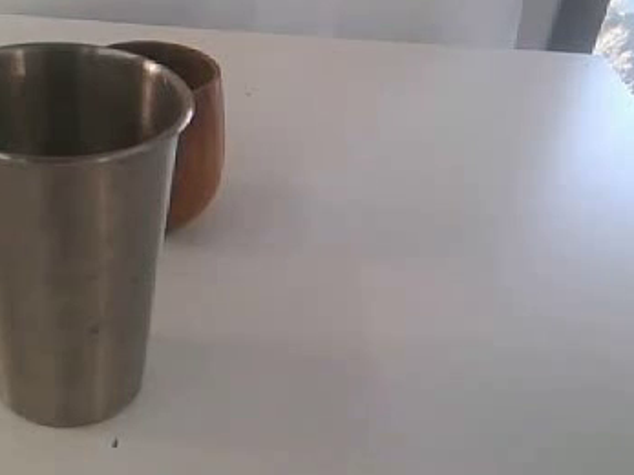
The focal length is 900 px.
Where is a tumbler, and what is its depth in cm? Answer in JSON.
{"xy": [63, 231], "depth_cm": 27.6}
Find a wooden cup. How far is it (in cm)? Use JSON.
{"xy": [200, 156], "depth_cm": 44.0}
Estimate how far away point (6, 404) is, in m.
0.354
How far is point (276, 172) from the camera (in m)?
0.528
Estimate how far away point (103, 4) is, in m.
0.733
